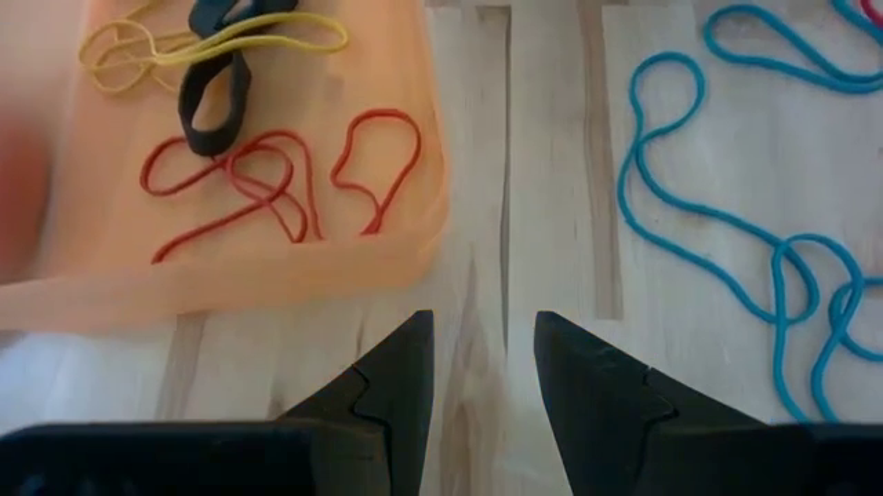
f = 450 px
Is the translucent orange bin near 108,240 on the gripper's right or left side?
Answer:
left
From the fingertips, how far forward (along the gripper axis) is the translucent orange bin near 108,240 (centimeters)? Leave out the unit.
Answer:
8.2
